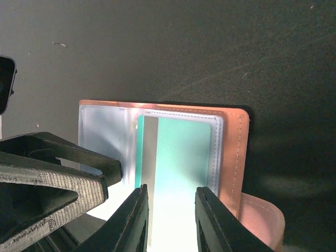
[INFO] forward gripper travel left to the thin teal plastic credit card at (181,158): 2.7 cm.
